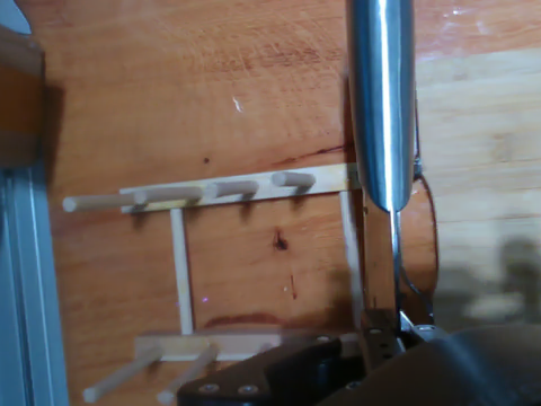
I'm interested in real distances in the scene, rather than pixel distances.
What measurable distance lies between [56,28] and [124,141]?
10.9 cm

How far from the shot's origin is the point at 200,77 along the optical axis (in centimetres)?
39.1

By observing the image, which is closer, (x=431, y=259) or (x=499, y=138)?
(x=499, y=138)

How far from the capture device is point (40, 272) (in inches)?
16.52

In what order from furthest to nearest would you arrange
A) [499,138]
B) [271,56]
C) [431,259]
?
[271,56], [431,259], [499,138]

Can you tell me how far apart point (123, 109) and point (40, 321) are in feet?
0.597

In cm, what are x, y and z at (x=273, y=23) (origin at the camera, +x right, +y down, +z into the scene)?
(0.2, -13.3, 37.8)

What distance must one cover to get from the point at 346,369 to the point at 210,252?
25.1 cm

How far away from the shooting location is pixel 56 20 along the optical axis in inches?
16.51

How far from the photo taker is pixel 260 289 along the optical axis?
37.7 cm

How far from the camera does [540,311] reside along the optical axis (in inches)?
12.47

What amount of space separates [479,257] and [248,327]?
0.560 ft

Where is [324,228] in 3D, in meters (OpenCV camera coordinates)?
(0.039, 0.018, 0.367)

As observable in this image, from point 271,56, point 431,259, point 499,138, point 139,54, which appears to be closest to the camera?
point 499,138

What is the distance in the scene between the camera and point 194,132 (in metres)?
0.391

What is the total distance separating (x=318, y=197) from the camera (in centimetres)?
36.7

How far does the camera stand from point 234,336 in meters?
0.370

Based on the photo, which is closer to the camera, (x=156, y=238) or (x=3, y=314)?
(x=156, y=238)

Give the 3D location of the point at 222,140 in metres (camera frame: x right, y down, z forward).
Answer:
(-0.036, -0.047, 0.386)

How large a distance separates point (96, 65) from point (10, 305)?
20.4cm

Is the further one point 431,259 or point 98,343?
point 98,343

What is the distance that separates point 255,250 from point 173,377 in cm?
11.5

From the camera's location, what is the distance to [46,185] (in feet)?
1.376
